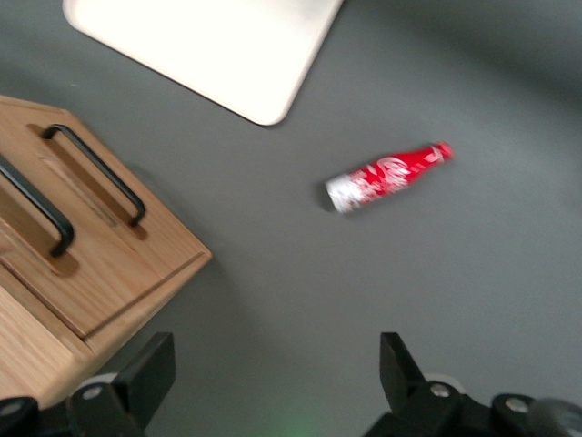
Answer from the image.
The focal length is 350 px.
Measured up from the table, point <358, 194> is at 51mm.
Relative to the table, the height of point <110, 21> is 0mm.
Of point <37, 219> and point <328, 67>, point <37, 219> is higher.
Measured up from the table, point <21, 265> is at 317mm.
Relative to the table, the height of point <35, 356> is 346mm.
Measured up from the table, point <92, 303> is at 291mm.
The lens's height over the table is 578mm.
